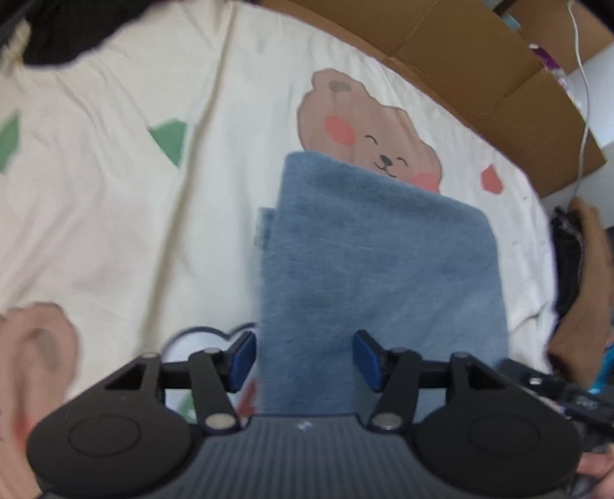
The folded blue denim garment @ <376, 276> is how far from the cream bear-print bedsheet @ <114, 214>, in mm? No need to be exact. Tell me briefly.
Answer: approx 190 millimetres
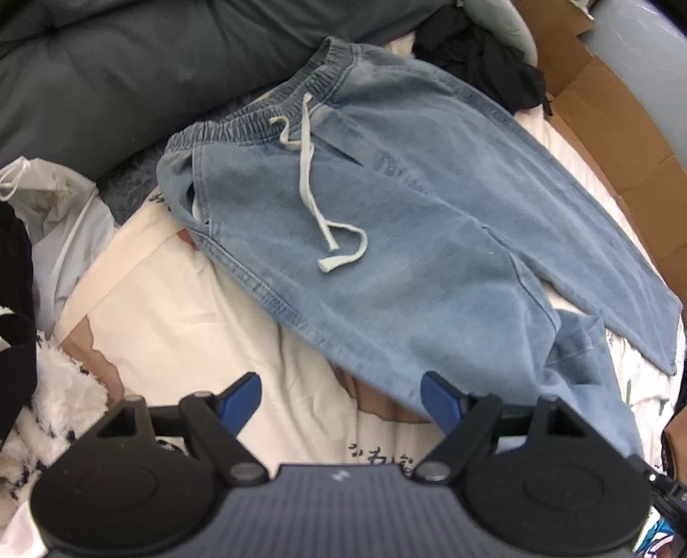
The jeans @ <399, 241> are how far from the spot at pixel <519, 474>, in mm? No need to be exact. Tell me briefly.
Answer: approx 299 millimetres
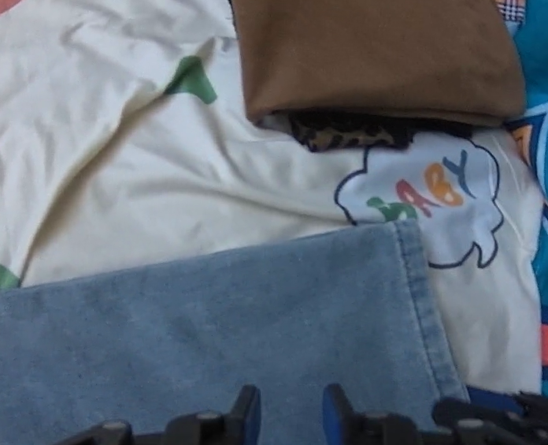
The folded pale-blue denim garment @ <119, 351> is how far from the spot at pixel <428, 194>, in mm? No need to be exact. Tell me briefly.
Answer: approx 265 millimetres
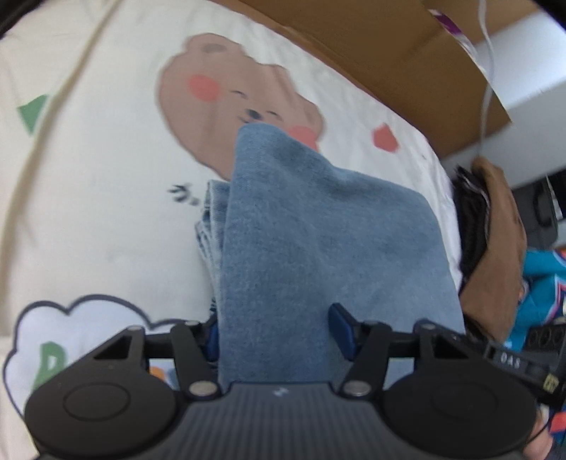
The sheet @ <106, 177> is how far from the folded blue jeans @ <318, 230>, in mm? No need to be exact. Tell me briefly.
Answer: approx 153 millimetres
